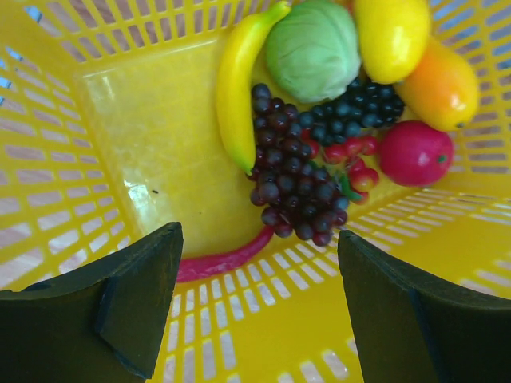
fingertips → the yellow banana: 22.7cm
